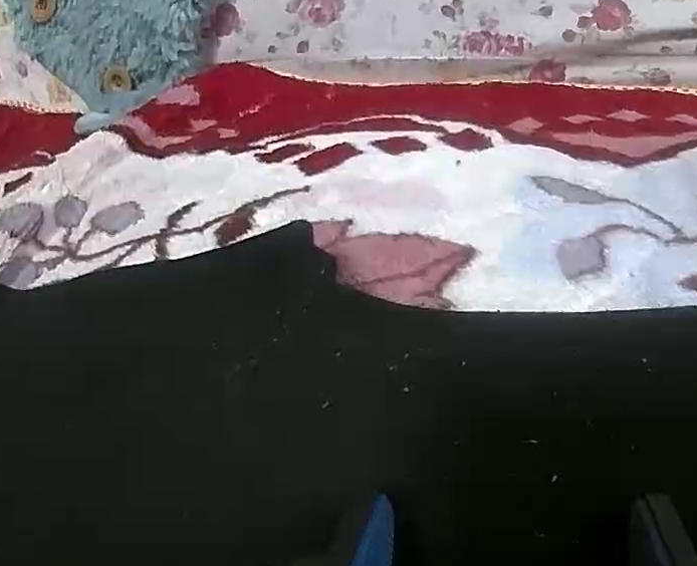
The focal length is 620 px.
**depth of the spot @ (517, 432)
Measure in centimeters.**
12.4 centimetres

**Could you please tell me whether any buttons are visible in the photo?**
Yes, there are buttons in view.

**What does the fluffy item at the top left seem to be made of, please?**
Fleecy, plush fabric

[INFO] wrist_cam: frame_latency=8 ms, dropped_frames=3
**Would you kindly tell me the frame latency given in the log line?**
8 ms

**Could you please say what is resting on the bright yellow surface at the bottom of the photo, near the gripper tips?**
That surface is black, not yellow, with only small specks on it.

